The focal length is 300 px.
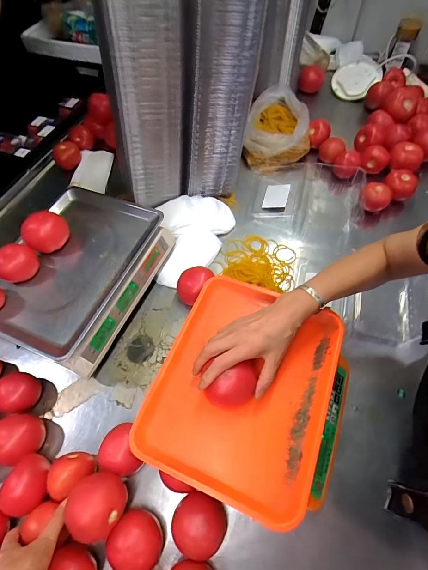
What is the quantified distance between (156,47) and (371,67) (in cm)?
86.6

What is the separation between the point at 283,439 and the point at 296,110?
842 millimetres

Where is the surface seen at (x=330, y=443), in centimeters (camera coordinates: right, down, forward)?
(17.9, 24.2, 46.2)

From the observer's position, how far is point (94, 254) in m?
0.598

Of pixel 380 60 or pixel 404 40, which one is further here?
pixel 380 60

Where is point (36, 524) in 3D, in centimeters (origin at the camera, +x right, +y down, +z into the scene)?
(-24.9, 33.6, 42.3)

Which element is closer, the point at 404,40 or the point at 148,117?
the point at 148,117

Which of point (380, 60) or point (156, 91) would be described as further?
point (380, 60)

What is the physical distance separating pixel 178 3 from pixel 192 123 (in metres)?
0.178

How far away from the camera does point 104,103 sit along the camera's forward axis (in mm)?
849

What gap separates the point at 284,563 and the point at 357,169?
0.798 m

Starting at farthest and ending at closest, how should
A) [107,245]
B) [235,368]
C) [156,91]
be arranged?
1. [107,245]
2. [156,91]
3. [235,368]

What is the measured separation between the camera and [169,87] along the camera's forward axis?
1.782 feet

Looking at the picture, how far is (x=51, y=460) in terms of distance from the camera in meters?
0.487

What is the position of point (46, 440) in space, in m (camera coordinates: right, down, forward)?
(-0.285, 0.266, 0.515)

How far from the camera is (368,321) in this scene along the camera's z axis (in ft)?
2.462

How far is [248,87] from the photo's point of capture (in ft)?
1.954

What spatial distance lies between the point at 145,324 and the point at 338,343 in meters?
0.367

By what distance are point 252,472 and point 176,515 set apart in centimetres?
14.0

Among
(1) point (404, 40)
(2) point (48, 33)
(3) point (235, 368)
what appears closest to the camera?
(3) point (235, 368)

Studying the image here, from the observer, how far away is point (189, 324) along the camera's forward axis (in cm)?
48.7

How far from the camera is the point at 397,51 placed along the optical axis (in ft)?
3.123

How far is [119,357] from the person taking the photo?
23.17 inches
